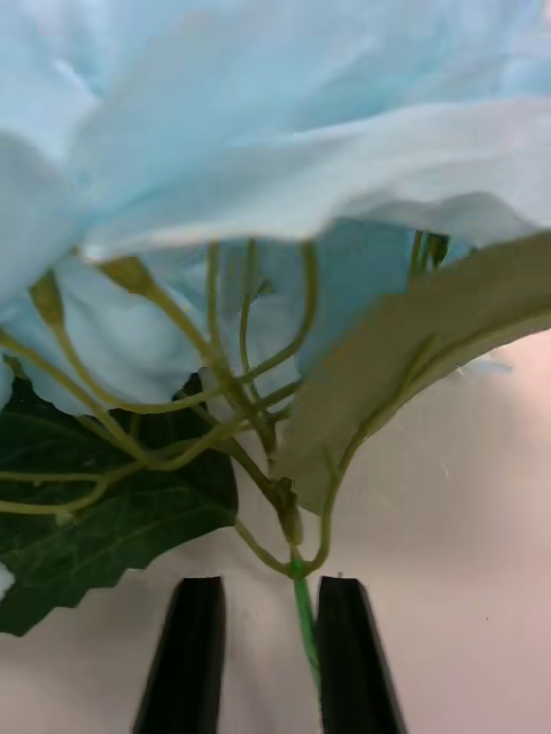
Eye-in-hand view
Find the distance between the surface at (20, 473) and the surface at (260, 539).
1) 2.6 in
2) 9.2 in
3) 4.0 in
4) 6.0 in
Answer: 1) 2.6 in
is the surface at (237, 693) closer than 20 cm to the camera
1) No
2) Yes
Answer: 2) Yes
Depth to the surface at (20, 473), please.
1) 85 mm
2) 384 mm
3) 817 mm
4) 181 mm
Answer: 1) 85 mm
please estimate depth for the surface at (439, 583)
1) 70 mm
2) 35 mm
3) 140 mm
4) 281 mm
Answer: 3) 140 mm
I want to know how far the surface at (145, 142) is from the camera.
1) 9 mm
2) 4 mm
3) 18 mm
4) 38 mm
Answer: 4) 38 mm
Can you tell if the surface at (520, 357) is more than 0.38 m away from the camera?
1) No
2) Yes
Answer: 1) No
